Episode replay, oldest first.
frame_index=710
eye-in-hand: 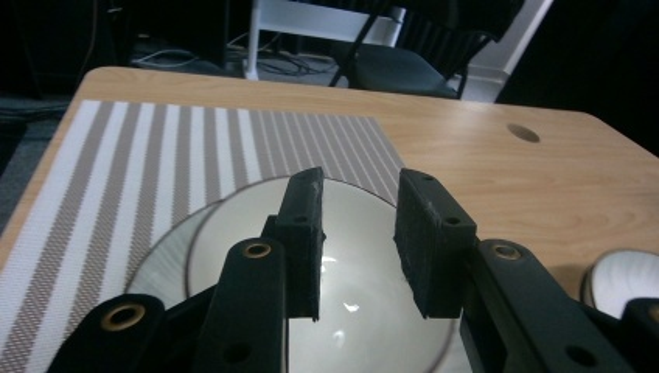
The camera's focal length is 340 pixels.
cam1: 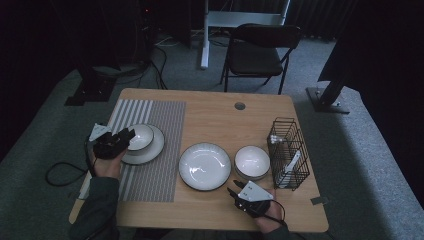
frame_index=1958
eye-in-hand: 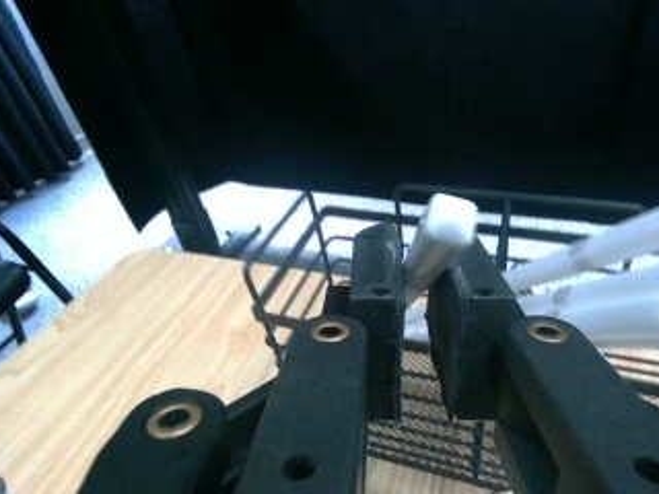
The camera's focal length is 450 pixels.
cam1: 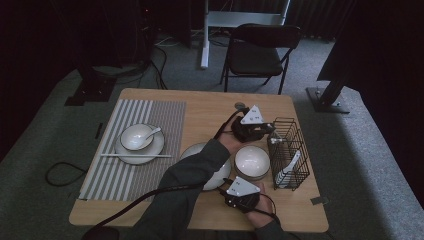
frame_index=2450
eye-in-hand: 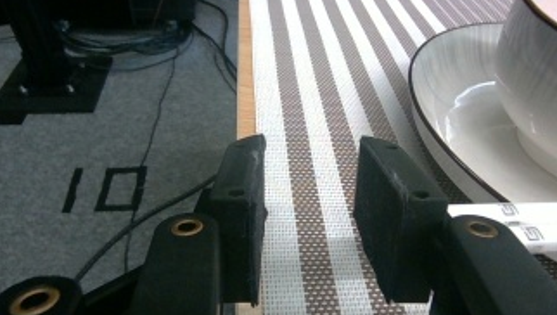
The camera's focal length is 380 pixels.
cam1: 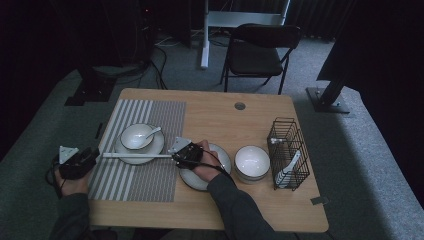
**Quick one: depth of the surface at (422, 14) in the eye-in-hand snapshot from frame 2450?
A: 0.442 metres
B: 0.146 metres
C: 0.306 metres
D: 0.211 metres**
C

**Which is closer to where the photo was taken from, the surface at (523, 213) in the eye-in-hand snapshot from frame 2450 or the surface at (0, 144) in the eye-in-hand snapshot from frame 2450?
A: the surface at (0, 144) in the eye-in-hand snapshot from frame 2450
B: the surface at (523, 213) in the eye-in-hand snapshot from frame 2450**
B

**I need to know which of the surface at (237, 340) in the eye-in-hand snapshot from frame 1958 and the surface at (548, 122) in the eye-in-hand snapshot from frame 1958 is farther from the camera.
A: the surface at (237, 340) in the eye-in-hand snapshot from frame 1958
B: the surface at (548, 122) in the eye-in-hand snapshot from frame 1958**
B

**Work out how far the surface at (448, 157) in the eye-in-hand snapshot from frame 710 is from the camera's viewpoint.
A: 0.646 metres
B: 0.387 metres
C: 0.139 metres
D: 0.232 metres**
B

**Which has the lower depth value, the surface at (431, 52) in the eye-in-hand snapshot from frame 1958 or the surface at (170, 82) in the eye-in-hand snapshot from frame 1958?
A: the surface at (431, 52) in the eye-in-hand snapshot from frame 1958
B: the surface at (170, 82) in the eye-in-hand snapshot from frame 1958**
A

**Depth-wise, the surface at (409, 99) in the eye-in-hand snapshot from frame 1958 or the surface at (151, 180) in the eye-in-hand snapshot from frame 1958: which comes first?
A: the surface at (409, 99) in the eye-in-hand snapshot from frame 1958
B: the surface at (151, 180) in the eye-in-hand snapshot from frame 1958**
A

